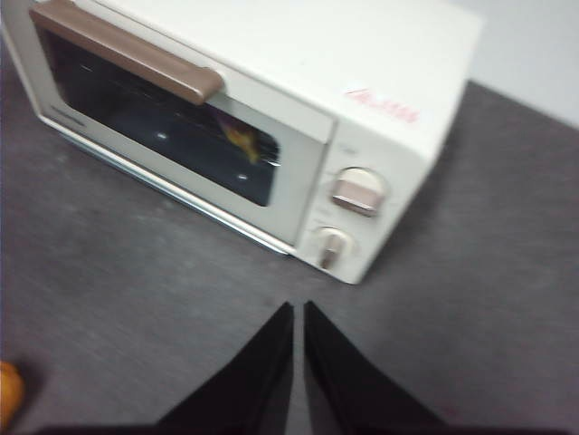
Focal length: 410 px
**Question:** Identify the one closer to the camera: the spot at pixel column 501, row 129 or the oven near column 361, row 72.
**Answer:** oven near column 361, row 72

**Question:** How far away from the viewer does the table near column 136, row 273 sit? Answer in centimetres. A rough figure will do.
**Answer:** 38

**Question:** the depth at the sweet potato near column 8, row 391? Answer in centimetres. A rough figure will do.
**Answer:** 28

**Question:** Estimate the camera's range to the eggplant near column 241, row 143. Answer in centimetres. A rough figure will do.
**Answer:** 32

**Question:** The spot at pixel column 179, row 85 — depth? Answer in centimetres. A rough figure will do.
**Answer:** 25

